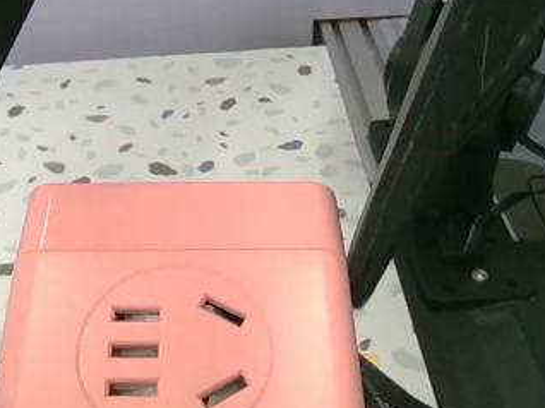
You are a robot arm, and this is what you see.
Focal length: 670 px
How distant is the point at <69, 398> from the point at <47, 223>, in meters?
roughly 0.033 m
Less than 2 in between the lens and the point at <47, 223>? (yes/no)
No
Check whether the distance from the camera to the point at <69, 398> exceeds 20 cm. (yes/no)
No
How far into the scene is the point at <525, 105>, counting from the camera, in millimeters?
The point at <525, 105> sits about 394 mm away.
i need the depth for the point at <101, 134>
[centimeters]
57.7 cm.
